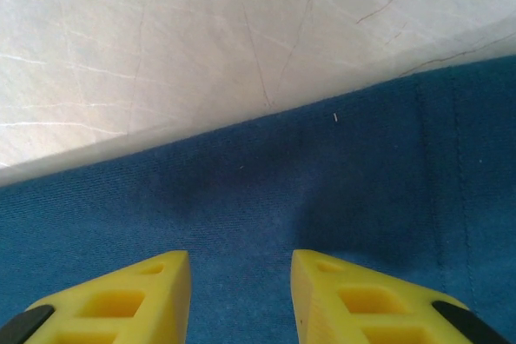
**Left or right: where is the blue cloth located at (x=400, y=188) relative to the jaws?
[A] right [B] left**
A

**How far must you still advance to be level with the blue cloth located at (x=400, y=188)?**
0.5 centimeters.

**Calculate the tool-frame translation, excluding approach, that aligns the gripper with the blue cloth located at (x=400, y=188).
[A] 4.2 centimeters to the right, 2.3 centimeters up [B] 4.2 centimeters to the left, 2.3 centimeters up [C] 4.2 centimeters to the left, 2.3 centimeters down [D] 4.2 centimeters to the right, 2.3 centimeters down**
A

